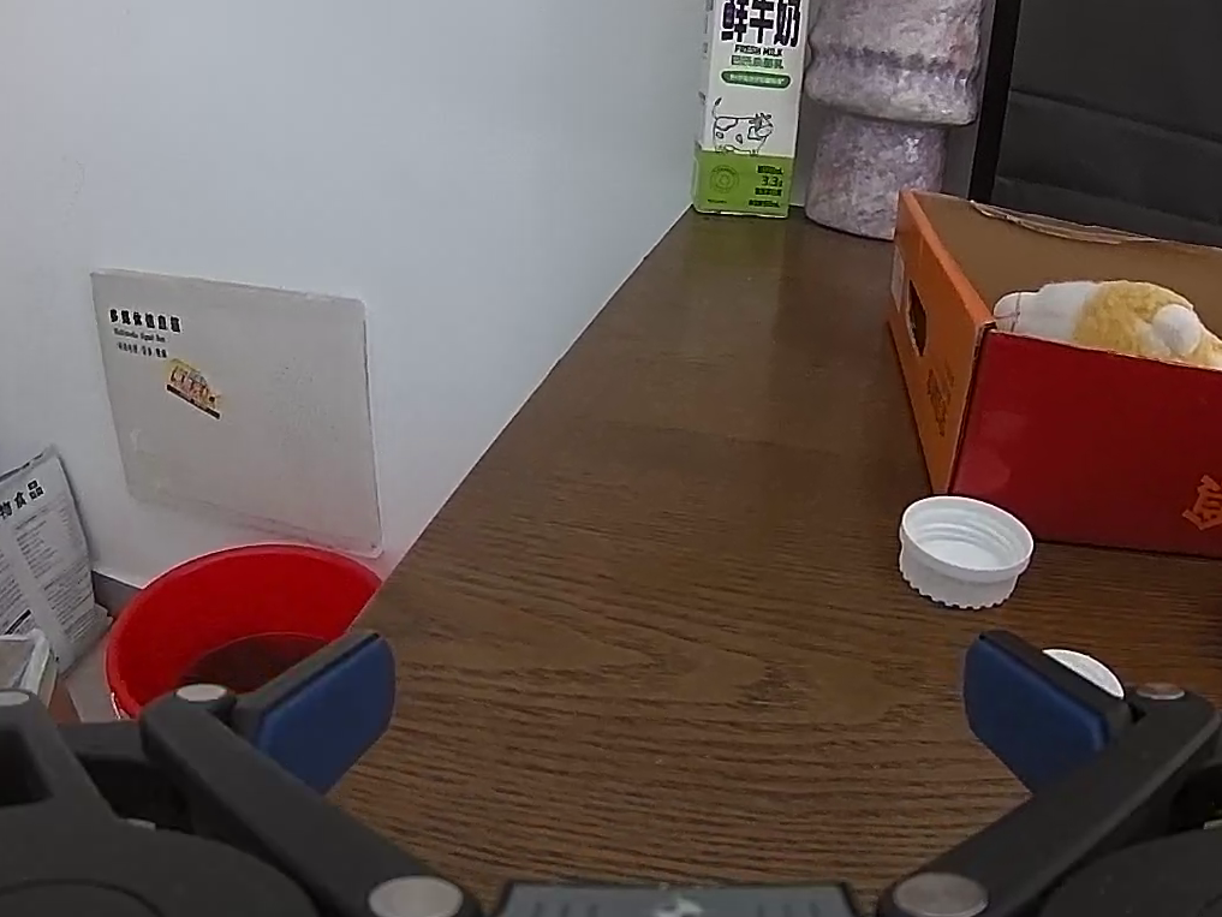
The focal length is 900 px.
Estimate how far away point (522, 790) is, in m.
0.186
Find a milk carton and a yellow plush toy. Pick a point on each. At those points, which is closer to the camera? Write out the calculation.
Milk carton: pixel (758, 6), depth ≈ 62.6 cm
Yellow plush toy: pixel (1106, 315), depth ≈ 32.9 cm
Compare the depths: 32.9 < 62.6
Answer: yellow plush toy
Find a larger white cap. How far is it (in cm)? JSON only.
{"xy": [965, 554], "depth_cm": 26.2}
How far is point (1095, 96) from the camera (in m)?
0.589
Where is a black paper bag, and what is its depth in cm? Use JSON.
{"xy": [1152, 87], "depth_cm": 57.6}
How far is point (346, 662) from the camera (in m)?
0.117
